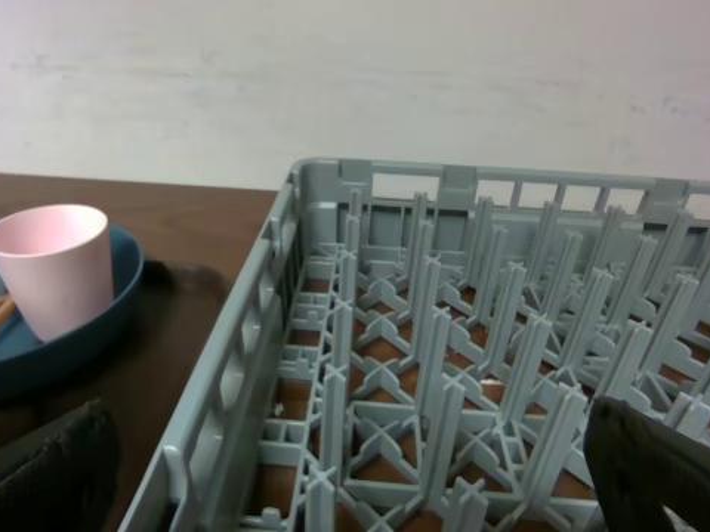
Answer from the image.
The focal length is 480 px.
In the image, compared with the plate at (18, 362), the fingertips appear lower.
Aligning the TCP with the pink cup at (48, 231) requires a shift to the left.
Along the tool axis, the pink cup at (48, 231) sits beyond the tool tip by 24.5cm.
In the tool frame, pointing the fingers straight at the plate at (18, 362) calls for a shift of 19.0cm to the left and 9.7cm down.
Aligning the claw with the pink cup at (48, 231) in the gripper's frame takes 21.1cm to the left and 4.9cm down.
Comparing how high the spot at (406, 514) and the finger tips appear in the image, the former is lower.
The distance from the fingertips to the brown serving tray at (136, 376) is 27.6cm.
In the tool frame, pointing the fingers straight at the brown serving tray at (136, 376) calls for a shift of 14.2cm to the left and 13.5cm down.
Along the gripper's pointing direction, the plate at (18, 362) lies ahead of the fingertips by 15.6cm.
